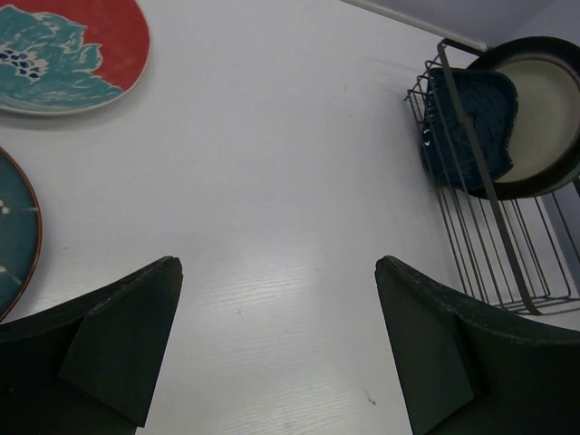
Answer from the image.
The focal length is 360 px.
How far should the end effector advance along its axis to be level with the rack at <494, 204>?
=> 213mm
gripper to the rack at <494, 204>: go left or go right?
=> right
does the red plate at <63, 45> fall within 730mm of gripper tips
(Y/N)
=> Y
